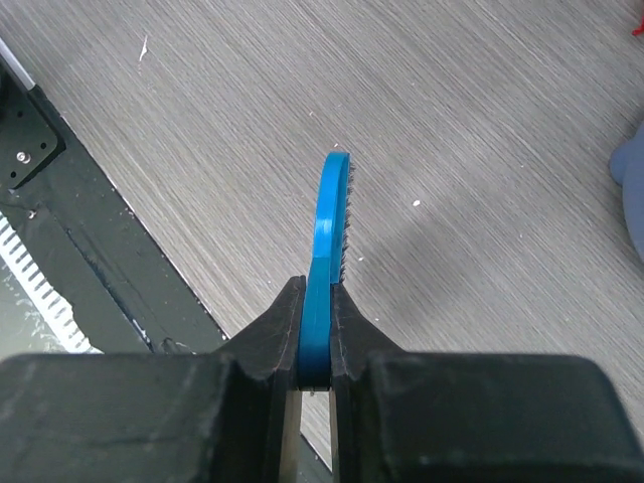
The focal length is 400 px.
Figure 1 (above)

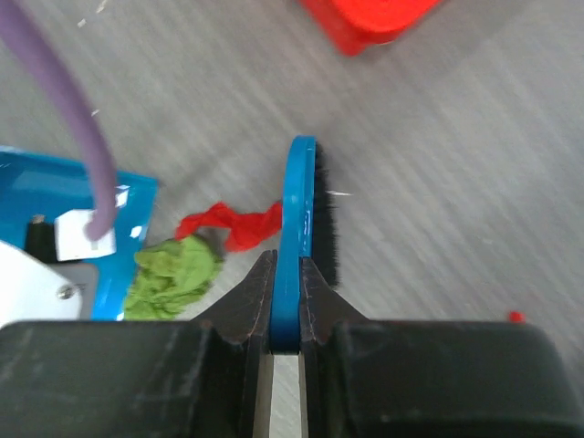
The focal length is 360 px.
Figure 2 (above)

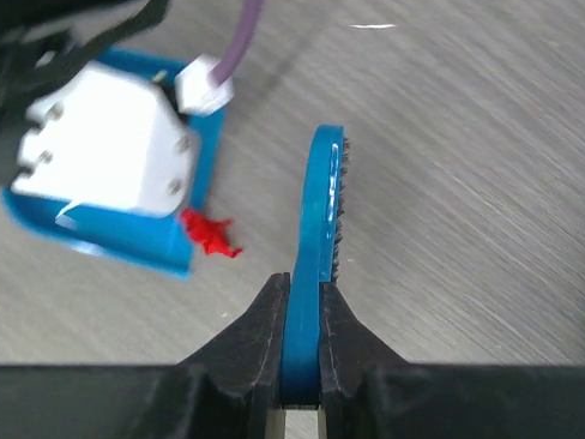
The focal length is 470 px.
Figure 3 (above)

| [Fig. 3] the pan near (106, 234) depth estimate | 29.8 centimeters |
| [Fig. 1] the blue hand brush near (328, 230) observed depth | 15.3 centimeters |
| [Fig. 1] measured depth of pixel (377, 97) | 31.8 centimeters |
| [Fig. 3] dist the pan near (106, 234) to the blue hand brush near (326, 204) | 19.0 centimeters |
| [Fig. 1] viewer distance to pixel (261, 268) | 32.8 centimeters |
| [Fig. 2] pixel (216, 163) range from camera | 23.0 centimeters |
